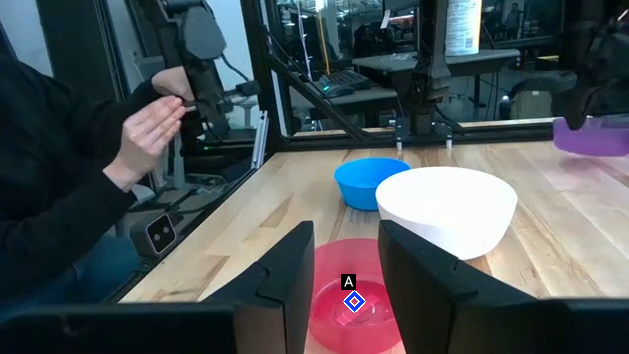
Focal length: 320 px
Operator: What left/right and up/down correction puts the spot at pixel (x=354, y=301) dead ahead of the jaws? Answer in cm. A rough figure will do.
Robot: Right by 3 cm, down by 17 cm.
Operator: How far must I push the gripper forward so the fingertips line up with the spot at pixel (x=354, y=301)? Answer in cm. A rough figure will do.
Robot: 16 cm.
